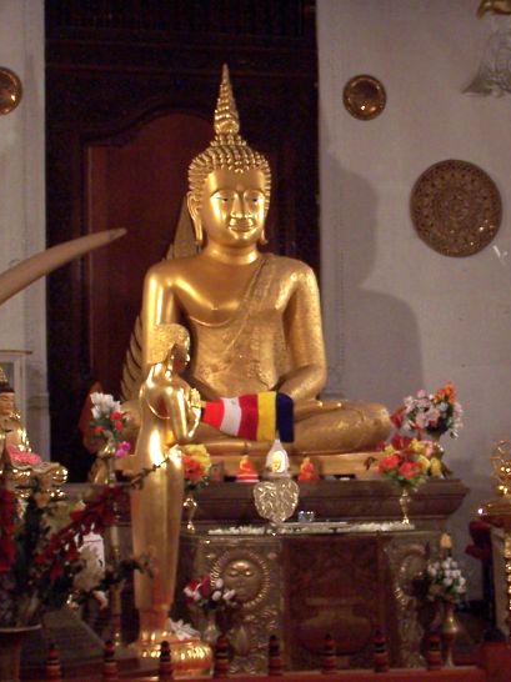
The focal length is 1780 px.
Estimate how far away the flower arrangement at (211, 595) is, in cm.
720.3
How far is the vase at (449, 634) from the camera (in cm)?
751.2
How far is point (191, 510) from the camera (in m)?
7.648
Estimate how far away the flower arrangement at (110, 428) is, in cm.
802.3
